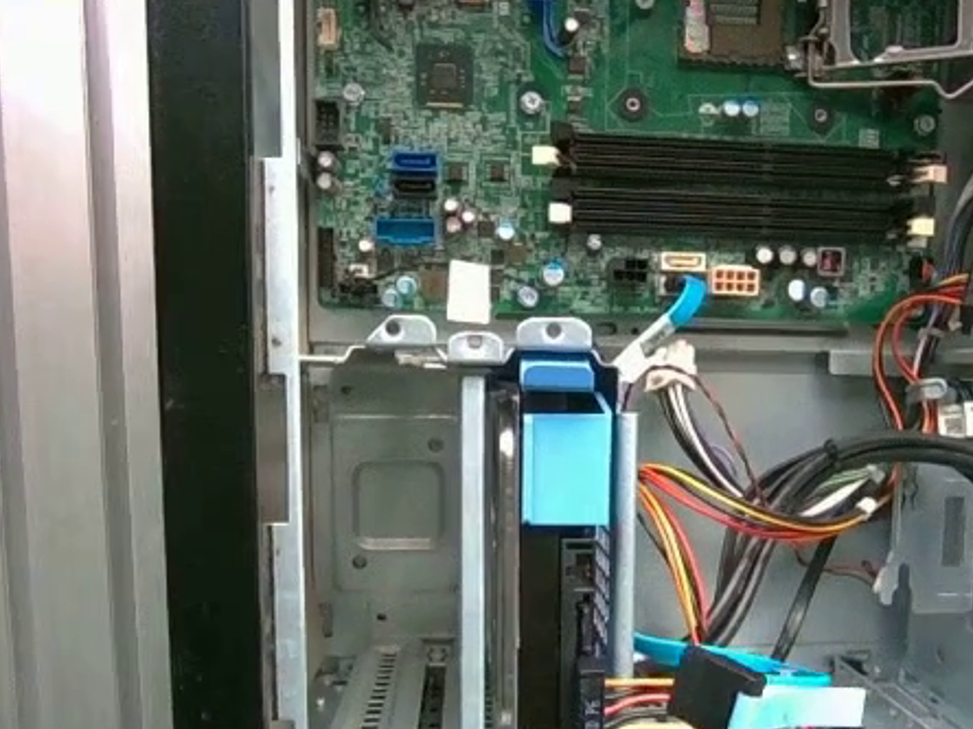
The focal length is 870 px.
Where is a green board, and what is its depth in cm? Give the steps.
Location: (378, 77)
Edges: (340, 130), (934, 130)
Size in the image = 934 - 340 = 594 px
Real size ≈ 23.4 cm
Depth = focal length * real size / size in the image = 870 * 23.4 / 594 = 34.3 cm
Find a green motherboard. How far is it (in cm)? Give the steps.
Location: (465, 51)
Edges: (310, 131), (936, 131)
Size in the image = 936 - 310 = 626 px
Real size ≈ 24.5 cm
Depth = focal length * real size / size in the image = 870 * 24.5 / 626 = 34.0 cm
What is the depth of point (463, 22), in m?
0.324
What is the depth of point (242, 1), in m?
0.169
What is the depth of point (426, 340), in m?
0.195
